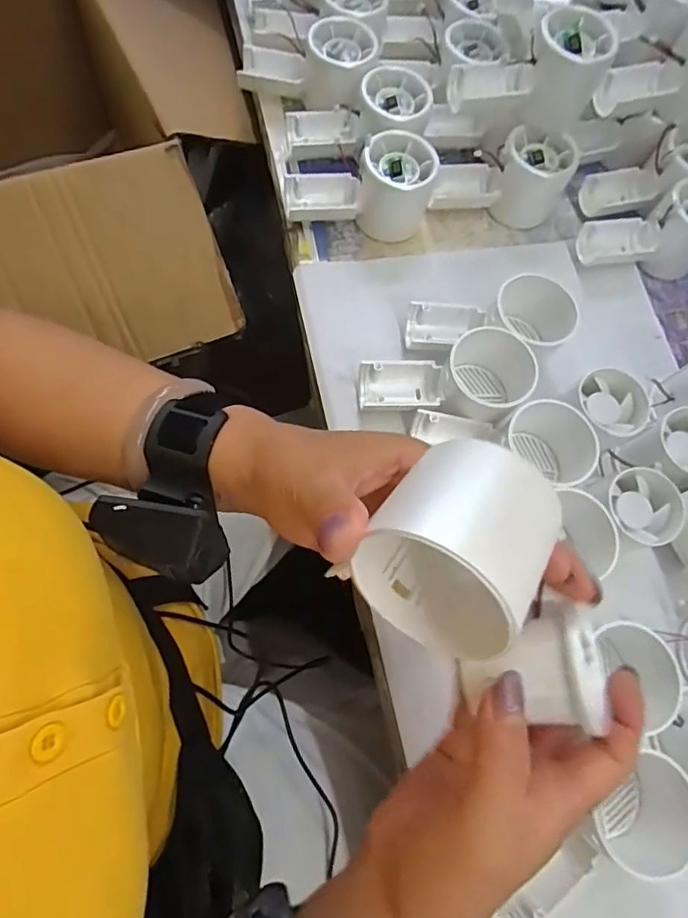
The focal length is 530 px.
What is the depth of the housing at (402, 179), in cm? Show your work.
Endpoints: (397, 130), (397, 242)
Real size ≈ 8.9 cm
Size in the image = 242 − 130 = 112 px
Distance = focal length × real size ÷ size in the image = 530 × 8.9 ÷ 112 = 42.1 cm
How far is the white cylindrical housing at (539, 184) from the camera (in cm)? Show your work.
Endpoints: (541, 130), (518, 230)
Real size ≈ 8.4 cm
Size in the image = √((541 − 518)² + (230 − 130)²) = 103 px
Distance = focal length × real size ÷ size in the image = 530 × 8.4 ÷ 103 = 43.2 cm
